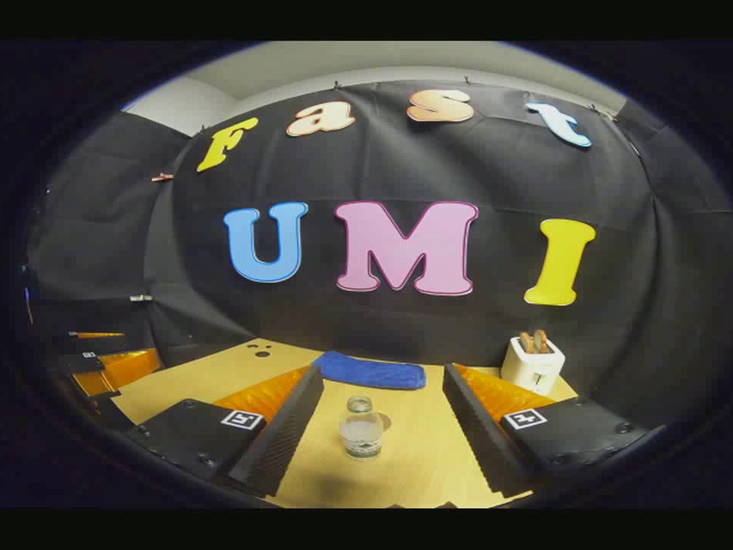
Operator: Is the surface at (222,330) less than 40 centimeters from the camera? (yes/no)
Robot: no
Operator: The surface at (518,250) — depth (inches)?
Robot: Its depth is about 23.4 inches.
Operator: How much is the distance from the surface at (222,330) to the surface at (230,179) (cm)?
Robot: Somewhere around 63.9 centimeters.
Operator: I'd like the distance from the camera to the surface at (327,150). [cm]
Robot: Somewhere near 67.9 centimeters.
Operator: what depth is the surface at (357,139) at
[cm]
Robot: That's 64.9 centimeters.
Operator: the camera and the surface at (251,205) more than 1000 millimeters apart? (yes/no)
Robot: no
